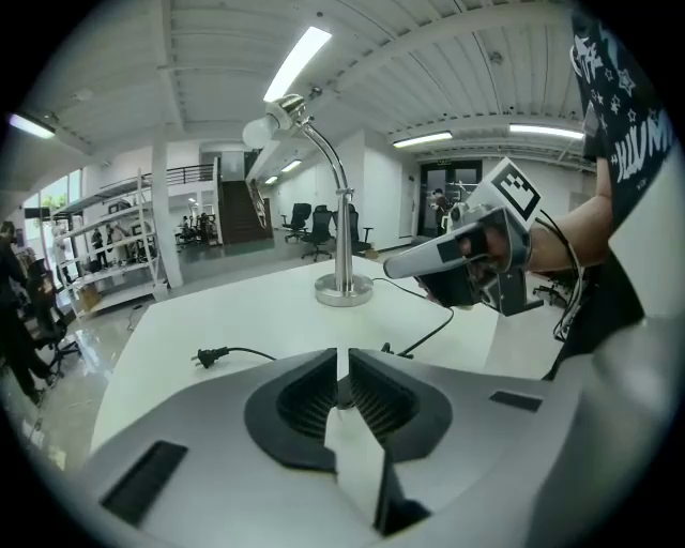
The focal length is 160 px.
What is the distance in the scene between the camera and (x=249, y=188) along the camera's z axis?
3.729m

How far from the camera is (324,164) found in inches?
136.83

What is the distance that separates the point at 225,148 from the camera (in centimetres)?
284.0

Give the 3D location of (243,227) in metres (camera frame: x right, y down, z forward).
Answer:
(-2.716, -1.226, 3.892)

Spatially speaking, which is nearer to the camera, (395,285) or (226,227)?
(395,285)

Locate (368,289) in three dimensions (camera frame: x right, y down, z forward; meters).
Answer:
(0.058, 0.040, 0.371)

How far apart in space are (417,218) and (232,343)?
201.59 inches

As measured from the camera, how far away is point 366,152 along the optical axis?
281.4 centimetres

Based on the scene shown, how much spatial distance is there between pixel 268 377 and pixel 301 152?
4.721m

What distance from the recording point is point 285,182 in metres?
4.186

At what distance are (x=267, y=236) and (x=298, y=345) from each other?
4.762 meters

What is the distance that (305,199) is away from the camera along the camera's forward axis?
4.082 meters

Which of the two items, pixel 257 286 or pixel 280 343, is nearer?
pixel 280 343

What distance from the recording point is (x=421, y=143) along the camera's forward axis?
298.9 centimetres

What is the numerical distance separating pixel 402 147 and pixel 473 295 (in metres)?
4.557

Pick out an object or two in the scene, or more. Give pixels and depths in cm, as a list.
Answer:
- loose plug (204,356): 17.4 cm
- white bulb (259,132): 19.8 cm

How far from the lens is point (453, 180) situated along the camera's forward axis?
11.221 ft

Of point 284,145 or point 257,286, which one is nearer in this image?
point 257,286
